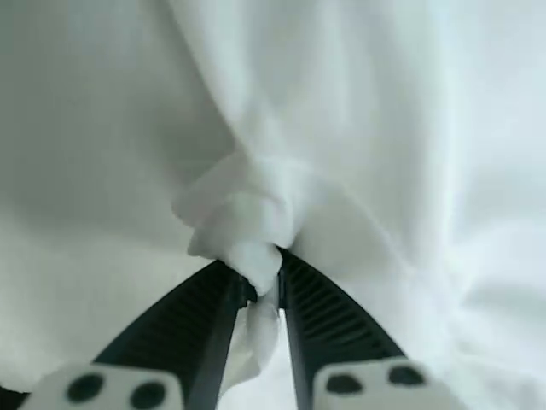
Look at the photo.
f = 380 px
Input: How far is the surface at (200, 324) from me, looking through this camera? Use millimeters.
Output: about 94 mm
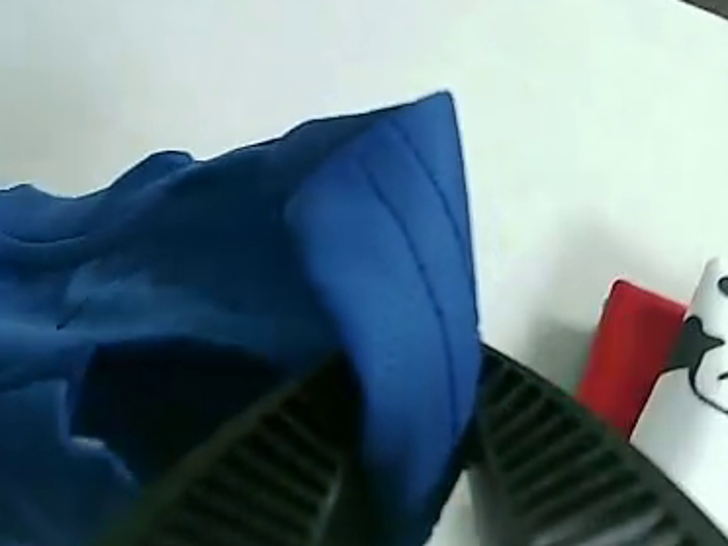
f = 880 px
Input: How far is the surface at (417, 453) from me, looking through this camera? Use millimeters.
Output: about 116 mm
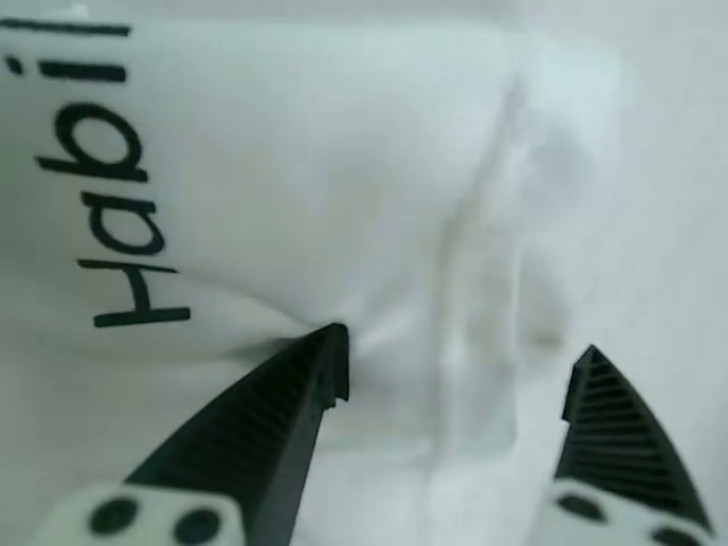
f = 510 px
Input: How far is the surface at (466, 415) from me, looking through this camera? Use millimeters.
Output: about 138 mm
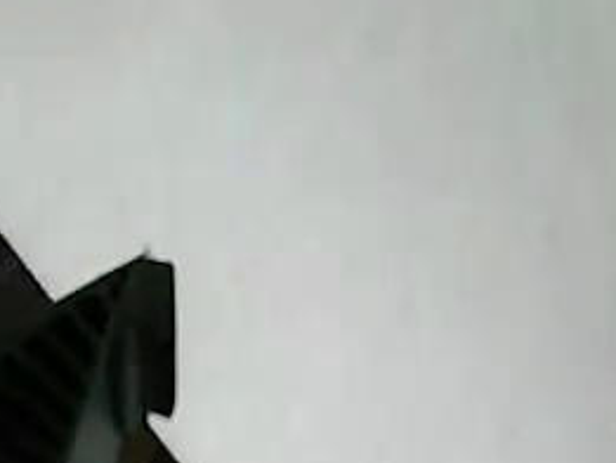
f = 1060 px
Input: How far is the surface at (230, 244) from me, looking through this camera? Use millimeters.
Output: about 211 mm
